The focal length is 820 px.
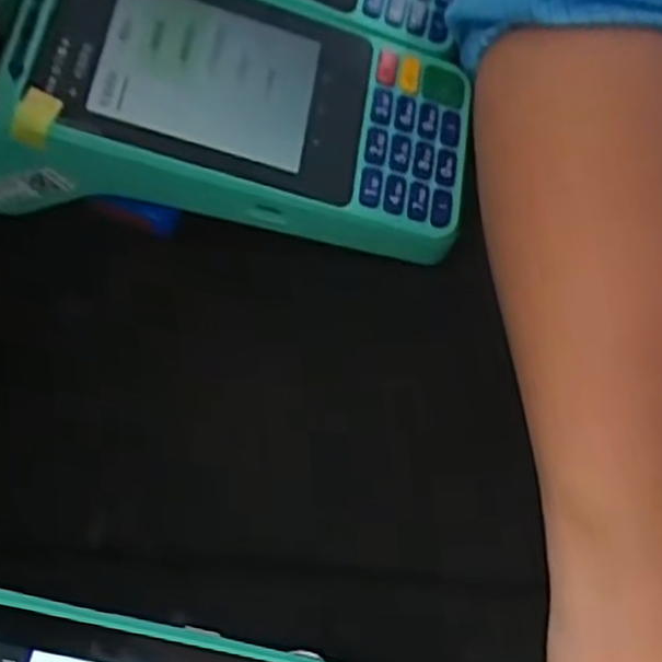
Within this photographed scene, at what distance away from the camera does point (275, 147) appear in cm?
26.3

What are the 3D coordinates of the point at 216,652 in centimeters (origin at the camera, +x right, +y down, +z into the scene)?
(-2.8, 7.8, 19.6)

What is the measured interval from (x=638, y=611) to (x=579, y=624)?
0.02 metres

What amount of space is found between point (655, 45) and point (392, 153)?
86 millimetres

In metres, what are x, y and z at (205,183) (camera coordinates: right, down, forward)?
(-0.039, -0.045, 0.256)

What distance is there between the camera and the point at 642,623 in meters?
0.21

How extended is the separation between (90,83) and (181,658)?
0.551ft

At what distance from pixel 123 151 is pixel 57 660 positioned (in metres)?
0.14

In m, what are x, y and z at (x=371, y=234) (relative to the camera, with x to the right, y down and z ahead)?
(0.014, -0.032, 0.272)

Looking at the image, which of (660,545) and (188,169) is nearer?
(660,545)

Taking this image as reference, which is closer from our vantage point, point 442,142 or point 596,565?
point 596,565

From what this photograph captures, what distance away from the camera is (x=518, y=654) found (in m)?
0.23

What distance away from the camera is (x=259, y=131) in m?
0.26

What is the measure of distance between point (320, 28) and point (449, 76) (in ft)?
0.16

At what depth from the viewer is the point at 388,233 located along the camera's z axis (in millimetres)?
271

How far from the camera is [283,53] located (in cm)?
28.2

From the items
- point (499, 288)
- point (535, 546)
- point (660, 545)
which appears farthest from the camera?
point (499, 288)

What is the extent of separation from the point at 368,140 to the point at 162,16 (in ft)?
0.25

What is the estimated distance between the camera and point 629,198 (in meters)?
0.25

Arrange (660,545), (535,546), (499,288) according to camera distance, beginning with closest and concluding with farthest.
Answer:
(660,545)
(535,546)
(499,288)

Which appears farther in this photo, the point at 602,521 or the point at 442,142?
the point at 442,142

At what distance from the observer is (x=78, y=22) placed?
0.839 feet

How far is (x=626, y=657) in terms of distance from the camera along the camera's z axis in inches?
8.11
